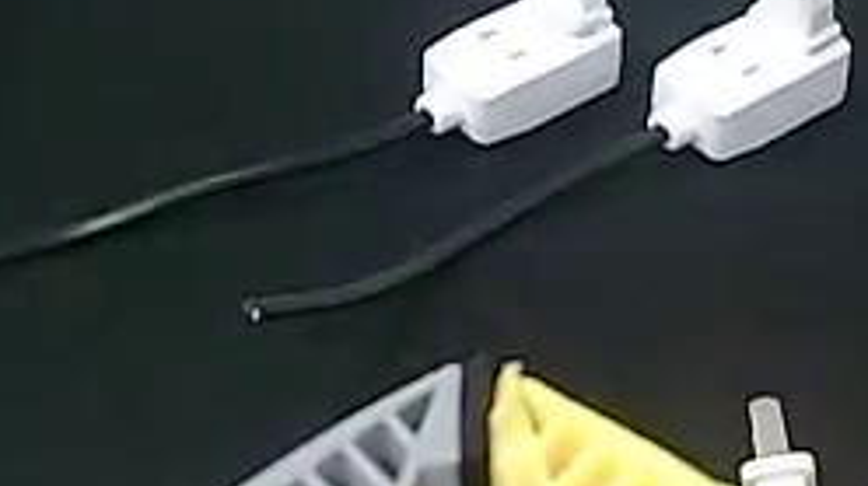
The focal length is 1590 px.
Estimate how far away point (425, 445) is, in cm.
11.2
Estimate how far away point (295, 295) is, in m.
0.364
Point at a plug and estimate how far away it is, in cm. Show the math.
Location: (754, 78)
Edges: (738, 19), (838, 101)
Apparent size = √((838 − 738)² + (101 − 19)²) = 129 px
Actual size ≈ 3.4 cm
Distance = focal length × actual size / apparent size = 1590 × 3.4 / 129 = 41.9 cm
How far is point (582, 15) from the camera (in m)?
0.411
